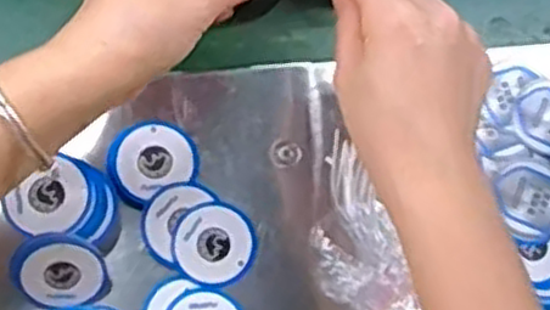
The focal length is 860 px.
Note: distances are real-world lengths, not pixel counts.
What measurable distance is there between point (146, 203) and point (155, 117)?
56 millimetres

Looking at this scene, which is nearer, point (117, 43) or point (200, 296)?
point (117, 43)

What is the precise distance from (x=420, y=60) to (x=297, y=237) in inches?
6.45

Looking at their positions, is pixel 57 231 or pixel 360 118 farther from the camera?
pixel 57 231

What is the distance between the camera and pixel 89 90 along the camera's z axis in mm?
393

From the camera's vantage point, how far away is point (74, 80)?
39.1 centimetres

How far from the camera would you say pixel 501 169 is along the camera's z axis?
53.9 centimetres

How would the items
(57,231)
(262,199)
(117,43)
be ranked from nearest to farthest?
(117,43) → (57,231) → (262,199)

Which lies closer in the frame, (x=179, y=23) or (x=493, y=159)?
(x=179, y=23)

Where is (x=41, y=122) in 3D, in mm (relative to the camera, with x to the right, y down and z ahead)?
(-107, -15, 390)

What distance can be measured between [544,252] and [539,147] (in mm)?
66

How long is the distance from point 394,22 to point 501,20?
0.212 metres

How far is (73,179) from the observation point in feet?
1.544

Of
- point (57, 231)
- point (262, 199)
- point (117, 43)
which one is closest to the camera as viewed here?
point (117, 43)

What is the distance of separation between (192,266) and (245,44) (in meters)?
0.153

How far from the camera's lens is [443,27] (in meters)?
0.404

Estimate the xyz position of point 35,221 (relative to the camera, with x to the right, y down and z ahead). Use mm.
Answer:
(-131, 37, 466)

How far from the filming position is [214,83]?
0.522 metres

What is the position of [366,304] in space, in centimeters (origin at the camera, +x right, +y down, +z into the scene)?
(5.3, 8.6, 49.5)

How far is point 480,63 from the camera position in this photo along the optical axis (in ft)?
1.374

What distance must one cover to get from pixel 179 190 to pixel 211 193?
1.9cm

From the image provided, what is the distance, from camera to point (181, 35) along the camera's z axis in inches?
16.16

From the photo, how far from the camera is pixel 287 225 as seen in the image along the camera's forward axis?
1.699 ft
